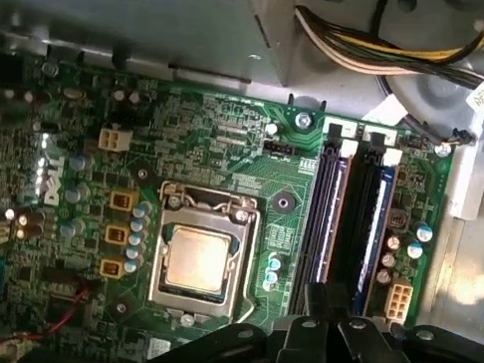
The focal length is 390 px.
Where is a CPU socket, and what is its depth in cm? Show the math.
Position in the image: (209, 226)
Edges: (194, 313), (212, 189)
Span in the image = √((212 - 194)² + (313 - 189)²) = 125 px
Actual span ≈ 6.6 cm
Distance from the camera = focal length × actual span / span in the image = 390 × 6.6 / 125 = 20.6 cm
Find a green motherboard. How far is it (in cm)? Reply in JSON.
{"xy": [99, 155], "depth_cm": 20.5}
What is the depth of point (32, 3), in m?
0.119
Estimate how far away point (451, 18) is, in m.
0.203
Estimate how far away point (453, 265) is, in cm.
22.3
